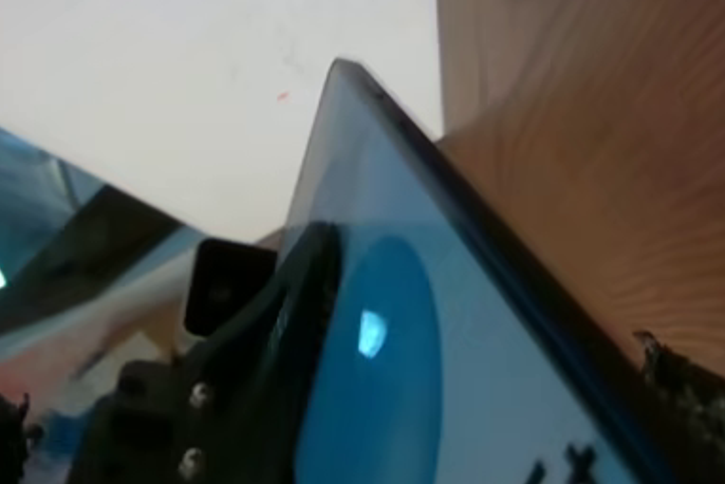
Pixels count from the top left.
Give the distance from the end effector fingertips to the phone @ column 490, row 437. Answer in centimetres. The gap is 3.9 centimetres.
